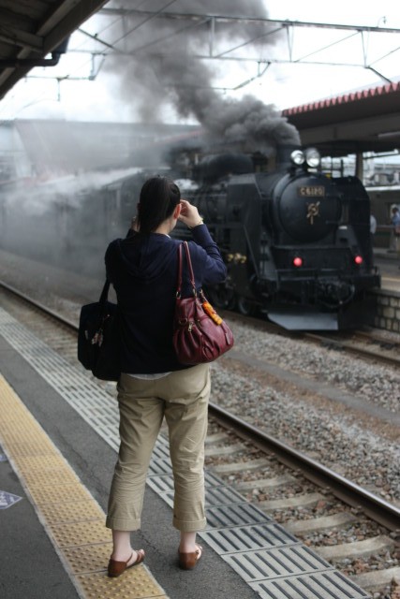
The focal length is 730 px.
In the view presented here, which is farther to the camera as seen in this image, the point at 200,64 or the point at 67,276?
the point at 67,276

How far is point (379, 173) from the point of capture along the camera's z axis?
122 ft

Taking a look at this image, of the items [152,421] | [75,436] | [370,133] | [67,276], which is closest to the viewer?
[152,421]

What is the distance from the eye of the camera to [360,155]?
61.4 feet

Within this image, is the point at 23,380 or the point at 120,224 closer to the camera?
the point at 23,380

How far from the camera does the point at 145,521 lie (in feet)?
12.0

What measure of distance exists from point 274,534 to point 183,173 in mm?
11433

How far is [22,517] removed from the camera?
357 centimetres

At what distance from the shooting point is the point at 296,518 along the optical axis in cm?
430

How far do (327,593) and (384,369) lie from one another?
5.94 metres

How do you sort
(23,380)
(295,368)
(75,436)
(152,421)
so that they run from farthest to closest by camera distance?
(295,368), (23,380), (75,436), (152,421)

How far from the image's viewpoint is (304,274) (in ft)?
38.2

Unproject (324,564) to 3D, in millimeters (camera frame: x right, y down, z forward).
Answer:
(570, 1215, 3357)

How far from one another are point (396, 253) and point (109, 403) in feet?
47.6

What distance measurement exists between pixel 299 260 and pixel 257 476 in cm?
691

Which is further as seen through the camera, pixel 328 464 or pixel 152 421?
pixel 328 464

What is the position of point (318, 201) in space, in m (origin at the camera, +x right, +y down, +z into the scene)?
(1.87, -1.55, 11.65)

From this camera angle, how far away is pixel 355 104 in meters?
12.8

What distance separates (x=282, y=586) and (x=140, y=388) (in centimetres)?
104

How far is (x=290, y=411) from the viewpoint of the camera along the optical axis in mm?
6645

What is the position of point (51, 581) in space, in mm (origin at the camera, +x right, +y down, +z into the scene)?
(-588, 1121, 2912)

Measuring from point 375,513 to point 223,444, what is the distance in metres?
1.71

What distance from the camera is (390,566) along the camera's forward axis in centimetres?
365
